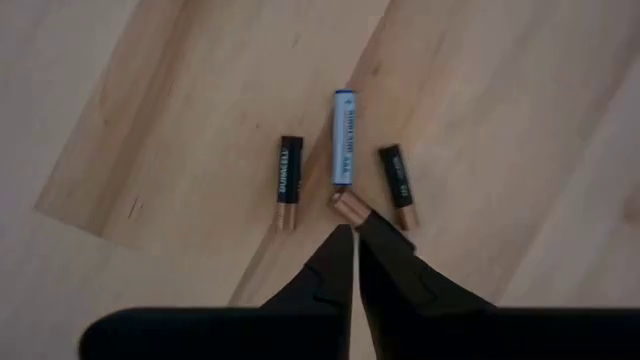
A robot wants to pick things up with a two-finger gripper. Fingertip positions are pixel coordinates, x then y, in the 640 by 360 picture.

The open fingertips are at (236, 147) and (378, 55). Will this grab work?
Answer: No

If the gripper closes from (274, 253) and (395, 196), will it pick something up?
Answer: No

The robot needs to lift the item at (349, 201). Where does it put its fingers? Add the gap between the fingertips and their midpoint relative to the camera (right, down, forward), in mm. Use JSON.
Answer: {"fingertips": [[289, 212], [432, 145]], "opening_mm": 78, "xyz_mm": [20, -3, 157]}

